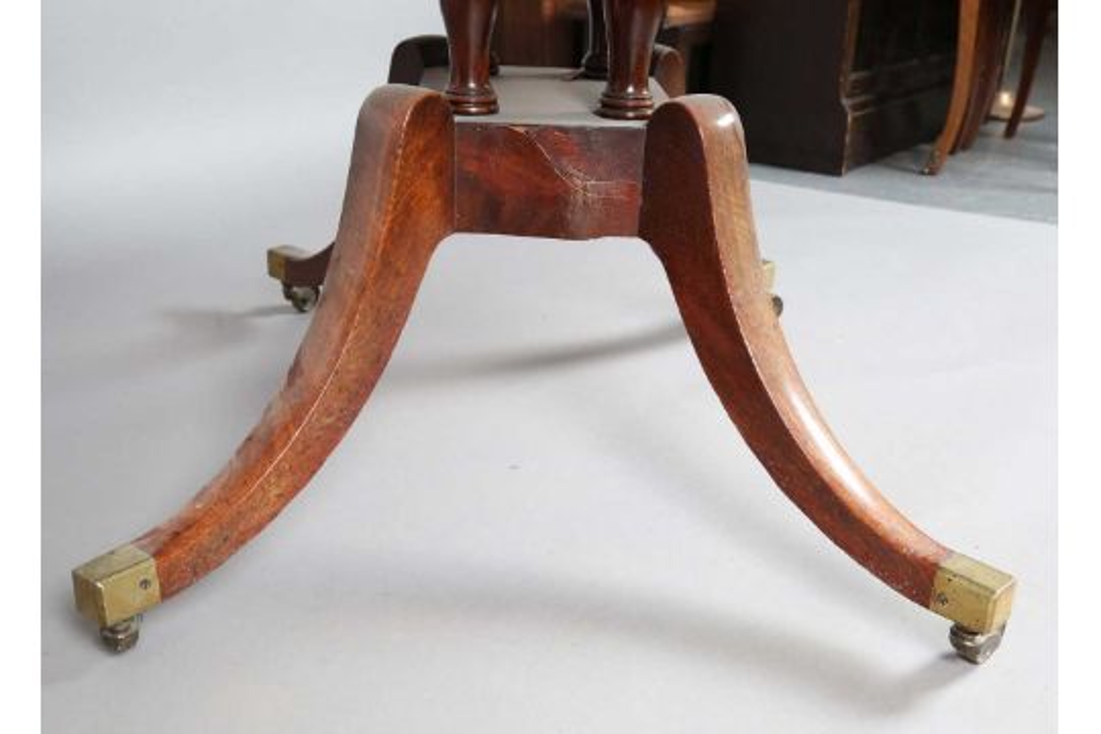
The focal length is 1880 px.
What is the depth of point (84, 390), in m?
1.923
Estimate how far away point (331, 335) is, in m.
1.511
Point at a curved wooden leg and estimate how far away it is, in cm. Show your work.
Location: (771, 378)
Edge pixels: (649, 125), (971, 655)
Span in pixels = √((971 - 649)² + (655 - 125)²) = 620 px
Real span ≈ 50.0 cm
Distance = focal length · real span / span in pixels = 1880 · 50.0 / 620 = 151.6 cm
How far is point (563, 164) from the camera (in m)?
1.552
